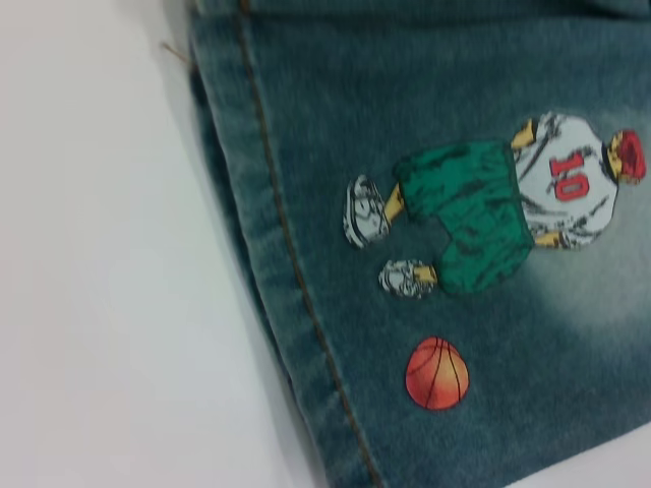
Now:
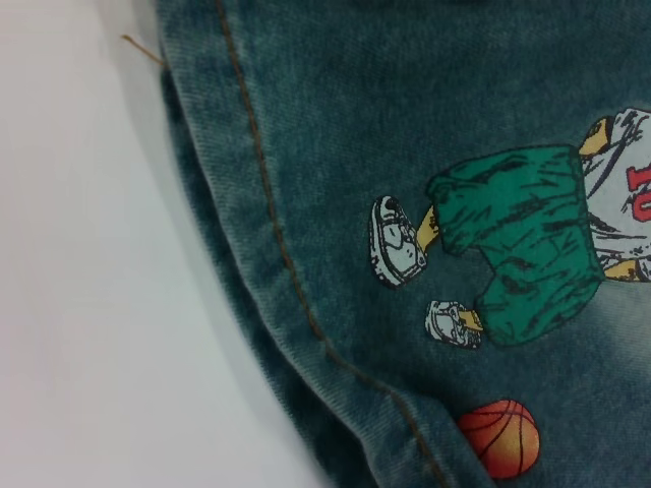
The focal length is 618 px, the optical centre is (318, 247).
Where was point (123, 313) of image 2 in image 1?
[163, 256]
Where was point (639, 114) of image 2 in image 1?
[558, 116]
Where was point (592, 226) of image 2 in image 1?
[523, 203]
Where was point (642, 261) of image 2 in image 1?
[564, 232]
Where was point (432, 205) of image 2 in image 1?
[398, 183]
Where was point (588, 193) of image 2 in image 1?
[519, 178]
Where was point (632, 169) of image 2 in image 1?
[553, 159]
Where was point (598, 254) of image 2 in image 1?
[529, 226]
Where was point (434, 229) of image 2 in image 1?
[400, 201]
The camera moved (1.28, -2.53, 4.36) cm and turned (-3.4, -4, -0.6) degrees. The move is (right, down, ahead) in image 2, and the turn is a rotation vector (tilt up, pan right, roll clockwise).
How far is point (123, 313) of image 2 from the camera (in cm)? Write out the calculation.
Match in image 1: (163, 256)
Lens distortion: small
With the camera's turn undone = (163, 256) rotated by (3.4, 4, 0.6) degrees = (208, 218)
Parallax in y = 218 - 313 = -95 px
Pixels from centre = 218 - 247 = -29 px
Depth = (focal length · move down - pixels from centre · move ahead) / parallax = (618 · (-2.53) - (-29) · 4.36) / (-95) = (-1563.54 - (-126.44)) / (-95) = -1437.1 / (-95) = 15.1 cm
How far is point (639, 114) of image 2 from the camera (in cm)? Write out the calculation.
Match in image 1: (558, 116)
Lens distortion: small
With the camera's turn undone = (558, 116) rotated by (3.4, 4, 0.6) degrees = (615, 75)
Parallax in y = 75 - 114 = -39 px
Pixels from centre = 75 - 247 = -172 px
Depth = (focal length · move down - pixels from centre · move ahead) / parallax = (618 · (-2.53) - (-172) · 4.36) / (-39) = (-1563.54 - (-749.92)) / (-39) = -813.62 / (-39) = 20.9 cm
